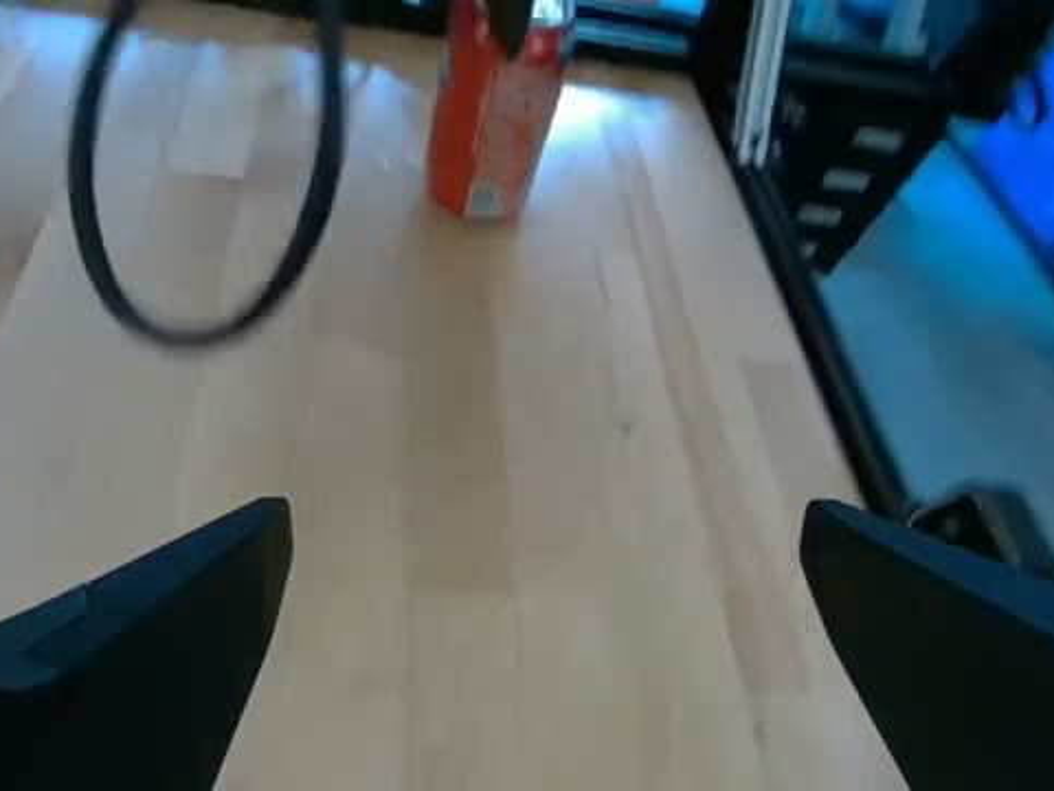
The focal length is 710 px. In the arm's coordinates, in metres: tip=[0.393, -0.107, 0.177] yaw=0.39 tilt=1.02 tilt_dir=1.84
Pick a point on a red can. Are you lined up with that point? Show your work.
Red can: pixel (499, 95)
Where the gripper would land if it went straight down: (404, 765)
Gap right in the picture ≈ 0.016 m
Gap up in the picture ≈ 0.287 m
Picture right, in the arm's axes = (cos(yaw), sin(yaw)) = (cos(0.39), sin(0.39)) = (0.925, 0.380)
Picture up, in the arm's axes = (-sin(yaw), cos(yaw)) = (-0.380, 0.925)
Move = gap right × picture right + gap up × picture up = 0.016 × (0.925, 0.380) + 0.287 × (-0.380, 0.925) = (-0.094, 0.272) m
New position = tip + move = (0.393, -0.107) + (-0.094, 0.272) = (0.299, 0.165) m
Distance to move = √((-0.094)² + 0.272²) = 0.288 m
Lined up (within 0.02 m)? 0.288 ≥ 0.02, so no
